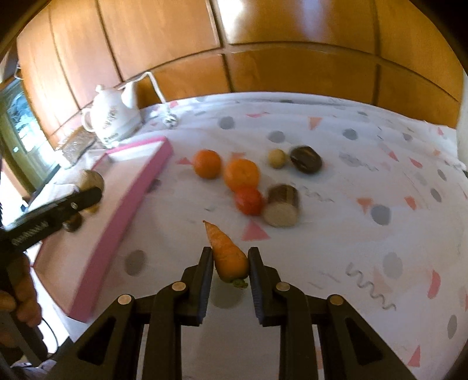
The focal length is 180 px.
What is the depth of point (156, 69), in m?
0.393
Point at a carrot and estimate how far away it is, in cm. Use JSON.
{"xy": [231, 263], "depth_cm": 10.4}
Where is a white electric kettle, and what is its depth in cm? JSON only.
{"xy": [114, 112], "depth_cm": 36.5}
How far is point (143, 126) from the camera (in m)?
0.457
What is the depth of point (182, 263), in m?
0.160
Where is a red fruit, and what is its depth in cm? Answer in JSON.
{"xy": [249, 199], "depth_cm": 17.5}
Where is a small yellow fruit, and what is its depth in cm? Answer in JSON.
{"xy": [277, 157], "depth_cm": 22.2}
